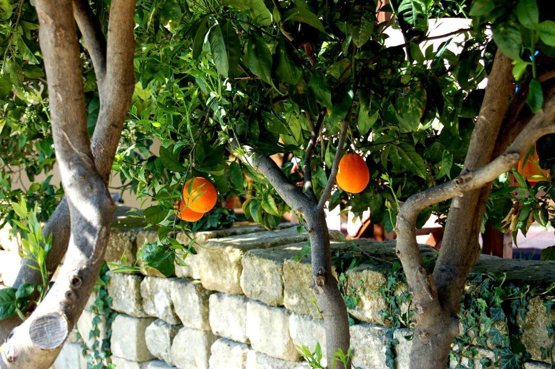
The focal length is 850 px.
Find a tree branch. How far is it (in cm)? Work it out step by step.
Position in the image: (335, 164)
Edge pixels: (321, 209), (350, 108)
Span in the image = √((350 − 321)² + (209 − 108)²) = 105 px
Real span ≈ 18.9 cm
Distance from the camera = focal length × real span ÷ span in the image = 850 × 18.9 ÷ 105 = 153.0 cm
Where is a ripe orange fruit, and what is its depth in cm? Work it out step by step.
Position in the image: (352, 174)
Edge pixels: (350, 154), (354, 193)
Span in the image = √((354 − 350)² + (193 − 154)²) = 39 px
Real span ≈ 8.0 cm
Distance from the camera = focal length × real span ÷ span in the image = 850 × 8.0 ÷ 39 = 174.4 cm
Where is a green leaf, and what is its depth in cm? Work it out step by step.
Position in the image: (232, 48)
Edge pixels: (227, 21), (236, 76)
Span in the image = √((236 − 227)² + (76 − 21)²) = 56 px
Real span ≈ 8.9 cm
Distance from the camera = focal length × real span ÷ span in the image = 850 × 8.9 ÷ 56 = 135.1 cm
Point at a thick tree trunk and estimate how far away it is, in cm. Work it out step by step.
Position in the image: (327, 287)
Edge pixels: (314, 210), (342, 368)
Span in the image = √((342 − 314)² + (368 − 210)²) = 160 px
Real span ≈ 29.1 cm
Distance from the camera = focal length × real span ÷ span in the image = 850 × 29.1 ÷ 160 = 154.6 cm
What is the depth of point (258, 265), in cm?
238.3
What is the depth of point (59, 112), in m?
1.276
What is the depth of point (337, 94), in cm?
148.1
